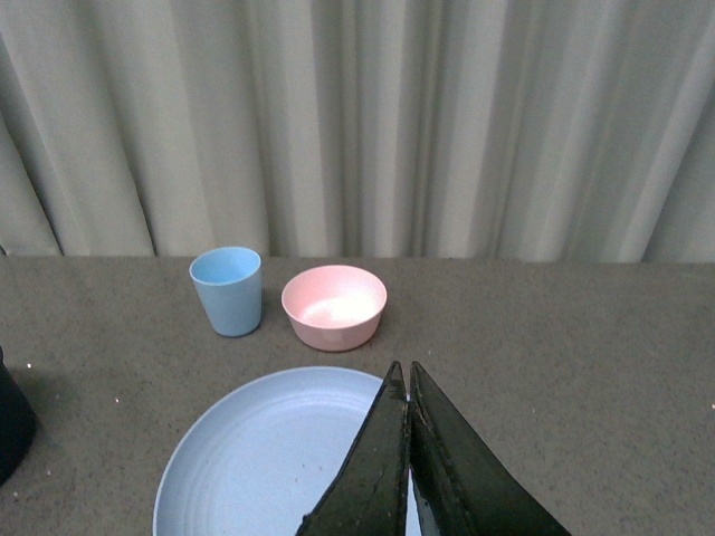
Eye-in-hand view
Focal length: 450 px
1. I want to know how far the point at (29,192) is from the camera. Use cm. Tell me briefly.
About 62.6 centimeters.
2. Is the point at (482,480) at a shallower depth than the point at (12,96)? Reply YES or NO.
YES
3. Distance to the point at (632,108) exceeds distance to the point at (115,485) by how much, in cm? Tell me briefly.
The point at (632,108) is 21.1 centimeters farther back.
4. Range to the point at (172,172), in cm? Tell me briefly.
That's 60.0 centimeters.
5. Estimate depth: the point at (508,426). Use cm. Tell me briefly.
41.3 centimeters.
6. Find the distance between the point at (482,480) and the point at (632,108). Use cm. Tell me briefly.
About 66.0 centimeters apart.
